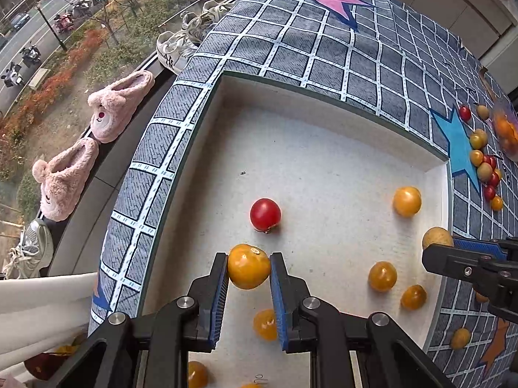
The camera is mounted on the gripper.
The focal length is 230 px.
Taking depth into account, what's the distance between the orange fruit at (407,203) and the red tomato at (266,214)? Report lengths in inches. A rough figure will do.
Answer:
Just about 5 in.
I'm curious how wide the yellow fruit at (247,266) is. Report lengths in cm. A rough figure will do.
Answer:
Best guess: 2 cm.
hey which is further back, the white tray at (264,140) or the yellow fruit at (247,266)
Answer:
The white tray.
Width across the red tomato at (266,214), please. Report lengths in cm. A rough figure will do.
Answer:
The red tomato at (266,214): about 2 cm.
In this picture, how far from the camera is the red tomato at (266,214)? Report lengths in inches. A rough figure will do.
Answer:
Maybe 6 in.
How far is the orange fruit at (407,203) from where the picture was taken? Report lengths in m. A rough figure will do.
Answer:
It's roughly 0.15 m from the lens.
